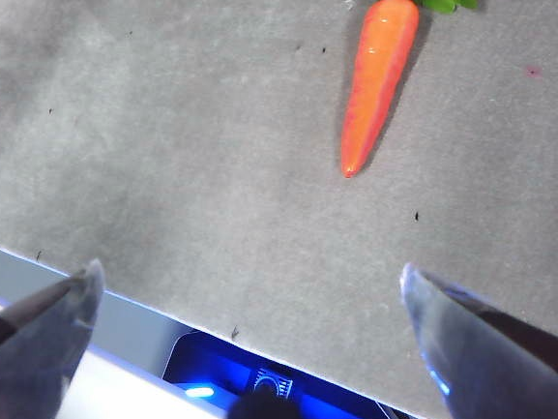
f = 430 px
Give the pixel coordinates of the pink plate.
Not found.
